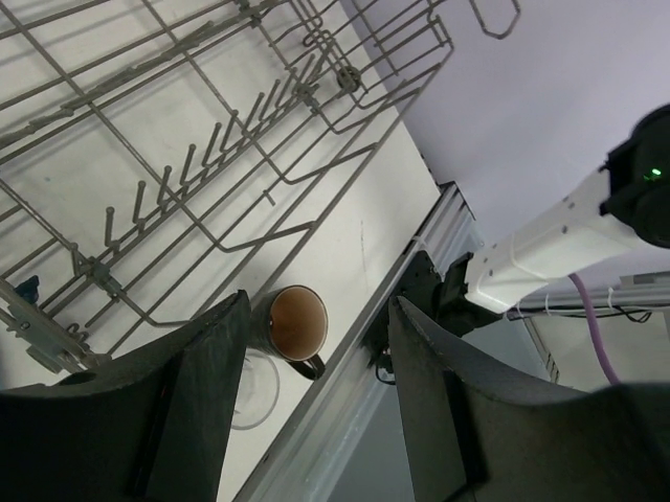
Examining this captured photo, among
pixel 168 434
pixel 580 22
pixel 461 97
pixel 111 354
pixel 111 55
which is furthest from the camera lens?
pixel 461 97

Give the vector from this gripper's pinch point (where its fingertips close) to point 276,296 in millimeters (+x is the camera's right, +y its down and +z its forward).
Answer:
(-44, 20, 211)

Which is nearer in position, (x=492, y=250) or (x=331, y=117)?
(x=492, y=250)

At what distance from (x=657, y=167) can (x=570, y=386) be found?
85.6 cm

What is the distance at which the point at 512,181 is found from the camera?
713 mm

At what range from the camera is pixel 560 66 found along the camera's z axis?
570 mm

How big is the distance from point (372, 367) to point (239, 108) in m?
0.36

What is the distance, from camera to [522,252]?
1.306 ft

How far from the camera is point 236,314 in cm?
13.2

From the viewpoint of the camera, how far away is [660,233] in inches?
11.26

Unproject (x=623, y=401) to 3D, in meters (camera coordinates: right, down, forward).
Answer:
(0.024, 0.012, 0.034)

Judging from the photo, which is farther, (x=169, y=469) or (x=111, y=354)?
(x=111, y=354)

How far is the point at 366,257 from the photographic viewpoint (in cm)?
57.0

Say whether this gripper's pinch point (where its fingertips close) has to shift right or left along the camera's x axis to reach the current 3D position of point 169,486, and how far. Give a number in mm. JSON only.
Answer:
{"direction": "left", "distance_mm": 27}

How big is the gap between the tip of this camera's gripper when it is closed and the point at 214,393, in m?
0.05

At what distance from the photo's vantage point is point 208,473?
10.6 centimetres

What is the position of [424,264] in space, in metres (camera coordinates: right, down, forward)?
(0.143, 0.016, 0.646)

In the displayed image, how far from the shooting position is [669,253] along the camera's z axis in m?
0.66

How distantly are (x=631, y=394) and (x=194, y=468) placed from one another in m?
0.09

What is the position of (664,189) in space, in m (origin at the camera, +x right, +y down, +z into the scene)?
(0.215, -0.042, 0.264)

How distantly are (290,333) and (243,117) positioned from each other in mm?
245

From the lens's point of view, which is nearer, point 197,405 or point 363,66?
point 197,405

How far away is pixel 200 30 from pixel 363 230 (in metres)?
0.31

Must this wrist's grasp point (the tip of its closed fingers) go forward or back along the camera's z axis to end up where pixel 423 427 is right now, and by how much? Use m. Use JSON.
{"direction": "back", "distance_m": 0.055}

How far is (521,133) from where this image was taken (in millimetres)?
654

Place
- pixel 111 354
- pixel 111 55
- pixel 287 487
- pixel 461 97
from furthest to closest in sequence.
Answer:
pixel 461 97 → pixel 287 487 → pixel 111 55 → pixel 111 354

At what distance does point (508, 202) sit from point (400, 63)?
12.25 inches
